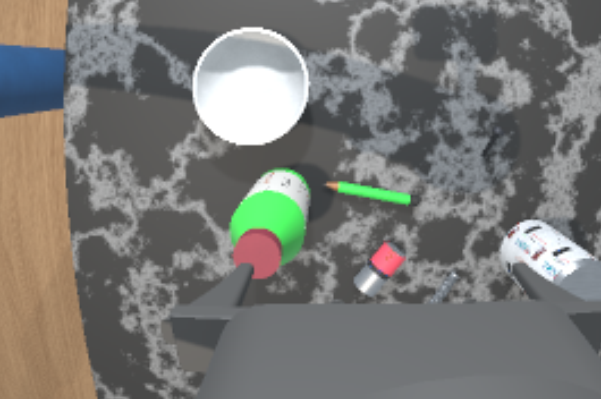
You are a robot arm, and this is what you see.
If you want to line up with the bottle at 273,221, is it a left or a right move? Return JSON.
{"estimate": "left"}
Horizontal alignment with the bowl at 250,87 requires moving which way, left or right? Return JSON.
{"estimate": "left"}
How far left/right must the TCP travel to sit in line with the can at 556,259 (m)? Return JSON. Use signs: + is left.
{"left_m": -0.163}
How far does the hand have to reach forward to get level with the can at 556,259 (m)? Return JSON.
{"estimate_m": 0.176}
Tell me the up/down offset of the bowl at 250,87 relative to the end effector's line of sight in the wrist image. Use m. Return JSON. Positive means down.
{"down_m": -0.049}
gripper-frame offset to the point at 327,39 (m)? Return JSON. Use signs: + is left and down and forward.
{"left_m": 0.028, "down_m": -0.091, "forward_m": 0.283}
